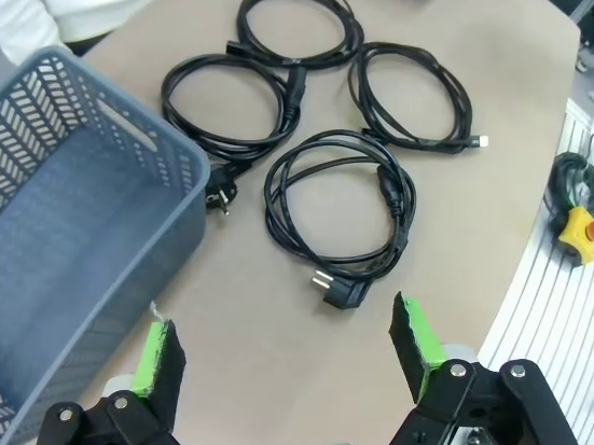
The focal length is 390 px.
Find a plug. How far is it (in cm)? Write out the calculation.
Pixel: (346, 293)
Edge pixels: (334, 306), (341, 278)
Span in pixels = sqrt((341 - 334)^2 + (306 - 278)^2) = 29 px
Real span: about 2.7 cm
Depth = focal length * real span / span in pixels = 390 * 2.7 / 29 = 36.3 cm
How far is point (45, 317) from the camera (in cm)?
32.5
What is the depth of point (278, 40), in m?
0.476
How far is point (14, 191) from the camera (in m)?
0.352
